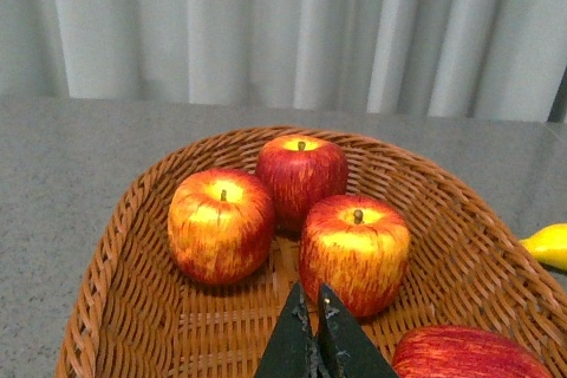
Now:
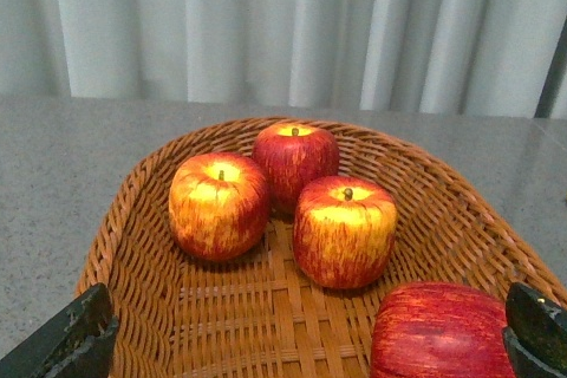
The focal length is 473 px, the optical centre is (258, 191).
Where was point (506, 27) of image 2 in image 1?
[520, 28]
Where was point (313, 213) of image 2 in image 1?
[321, 238]
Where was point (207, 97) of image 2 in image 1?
[209, 99]
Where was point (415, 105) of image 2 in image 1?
[423, 108]
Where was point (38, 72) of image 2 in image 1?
[35, 72]
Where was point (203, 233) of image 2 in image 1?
[204, 257]
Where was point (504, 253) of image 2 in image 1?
[526, 284]
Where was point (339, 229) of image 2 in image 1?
[349, 257]
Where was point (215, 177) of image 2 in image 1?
[217, 198]
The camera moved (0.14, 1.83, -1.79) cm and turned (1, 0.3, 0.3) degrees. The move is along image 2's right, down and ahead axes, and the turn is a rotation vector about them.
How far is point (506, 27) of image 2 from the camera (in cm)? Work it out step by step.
Match in image 1: (520, 28)
Lens distortion: small
Without the rotation = (520, 28) rotated by (-1, -0.3, -0.3) degrees = (514, 36)
Shift in y = 36 − 27 = 9 px, too small to triangulate
Depth ≈ 61.4 cm
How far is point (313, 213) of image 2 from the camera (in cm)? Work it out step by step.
Match in image 1: (321, 238)
Lens distortion: small
Without the rotation = (321, 238) rotated by (-1, -0.3, -0.3) degrees = (319, 246)
Shift in y = 246 − 213 = 33 px
Pixels from centre = 246 − 191 = 55 px
Depth = (focal length × move down − pixels from centre × move ahead) ÷ shift = (473 × 1.83 − 55 × (-1.79)) ÷ 33 = (865.59 − (-98.45)) ÷ 33 = 964.04 ÷ 33 = 29.2 cm
